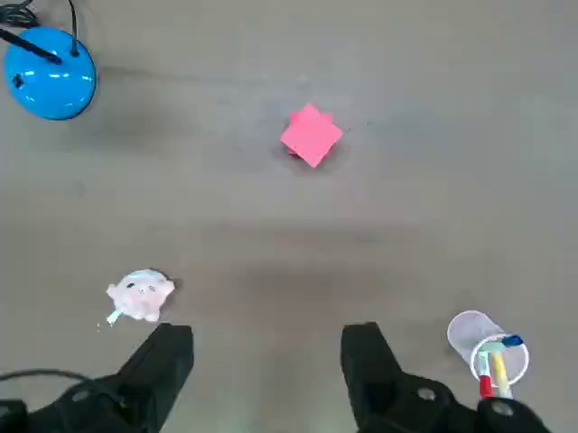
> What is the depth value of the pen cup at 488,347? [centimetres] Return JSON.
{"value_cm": 57.1}
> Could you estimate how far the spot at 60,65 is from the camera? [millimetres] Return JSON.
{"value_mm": 540}
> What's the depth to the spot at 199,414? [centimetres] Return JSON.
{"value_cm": 66.5}
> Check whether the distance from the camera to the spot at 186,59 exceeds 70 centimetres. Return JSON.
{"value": false}
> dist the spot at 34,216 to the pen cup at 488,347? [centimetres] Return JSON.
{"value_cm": 79.9}
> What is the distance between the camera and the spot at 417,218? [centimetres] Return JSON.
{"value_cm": 59.6}
